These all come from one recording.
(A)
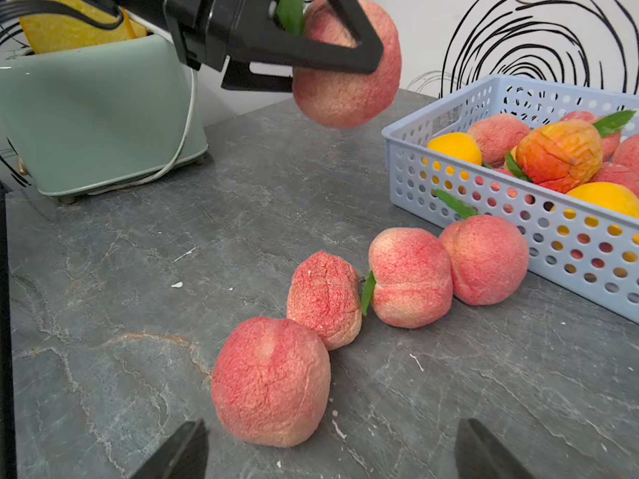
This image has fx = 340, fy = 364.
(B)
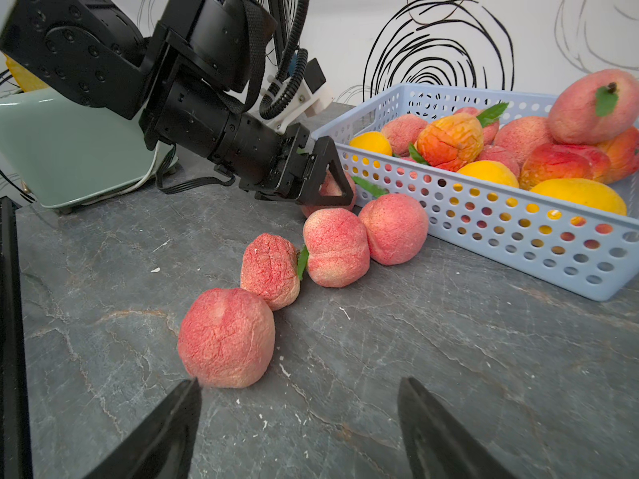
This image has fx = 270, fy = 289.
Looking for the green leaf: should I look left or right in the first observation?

right

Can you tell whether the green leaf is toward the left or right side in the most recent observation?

right

